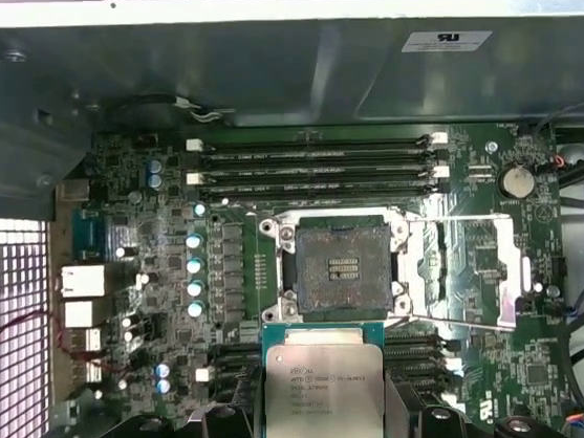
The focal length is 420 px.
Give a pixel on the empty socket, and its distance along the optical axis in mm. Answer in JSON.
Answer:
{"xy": [342, 266], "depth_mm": 259}

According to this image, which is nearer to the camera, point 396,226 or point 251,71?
point 251,71

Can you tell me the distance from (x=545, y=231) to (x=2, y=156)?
0.296 metres

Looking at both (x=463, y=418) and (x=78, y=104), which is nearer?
(x=463, y=418)

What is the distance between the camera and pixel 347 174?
261 mm

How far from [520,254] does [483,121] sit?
0.098 meters

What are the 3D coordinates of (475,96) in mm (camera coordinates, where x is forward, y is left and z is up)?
(223, -100, 66)

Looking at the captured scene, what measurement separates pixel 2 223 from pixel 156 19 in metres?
0.127

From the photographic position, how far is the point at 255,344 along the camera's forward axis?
255 millimetres

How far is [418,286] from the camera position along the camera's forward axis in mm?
253

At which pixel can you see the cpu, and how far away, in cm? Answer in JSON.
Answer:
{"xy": [322, 382], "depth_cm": 15.0}

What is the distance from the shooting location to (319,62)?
172 mm

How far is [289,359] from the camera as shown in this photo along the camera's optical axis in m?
0.151

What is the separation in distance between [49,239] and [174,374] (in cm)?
10.8

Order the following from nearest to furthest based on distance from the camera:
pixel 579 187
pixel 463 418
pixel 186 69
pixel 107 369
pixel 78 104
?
pixel 463 418
pixel 186 69
pixel 78 104
pixel 107 369
pixel 579 187

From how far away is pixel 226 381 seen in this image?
247 mm

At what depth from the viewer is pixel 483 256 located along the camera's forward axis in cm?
26.3

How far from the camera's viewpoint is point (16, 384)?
0.193m

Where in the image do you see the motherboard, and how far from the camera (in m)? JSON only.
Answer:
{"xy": [532, 360], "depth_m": 0.261}

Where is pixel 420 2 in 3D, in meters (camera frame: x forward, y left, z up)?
(0.115, -0.036, 0.061)
